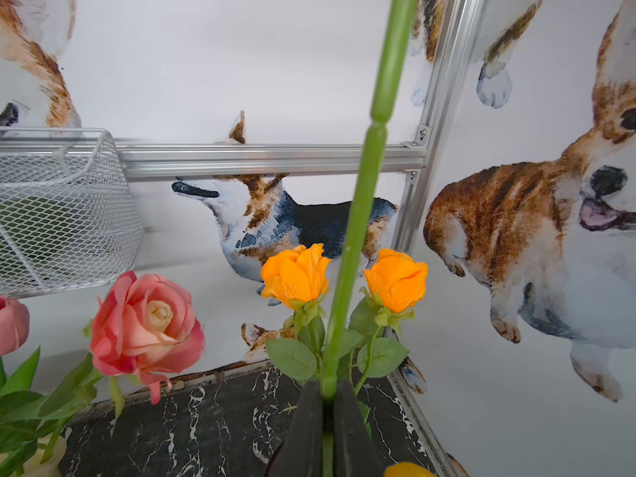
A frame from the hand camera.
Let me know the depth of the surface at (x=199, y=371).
560 mm

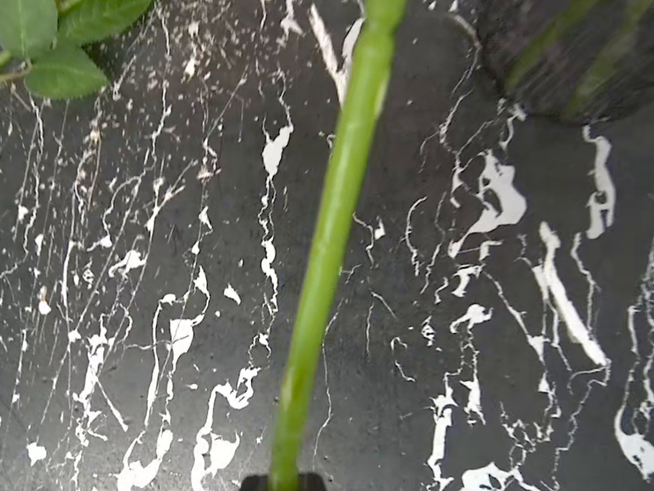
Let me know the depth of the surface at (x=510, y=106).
269 mm

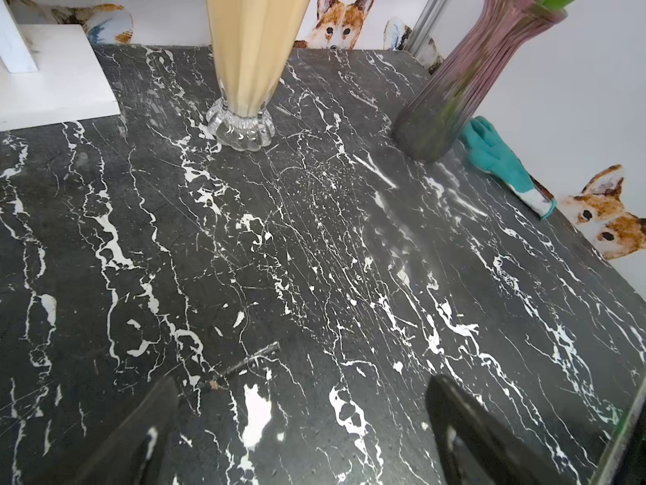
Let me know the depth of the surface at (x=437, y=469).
254 mm

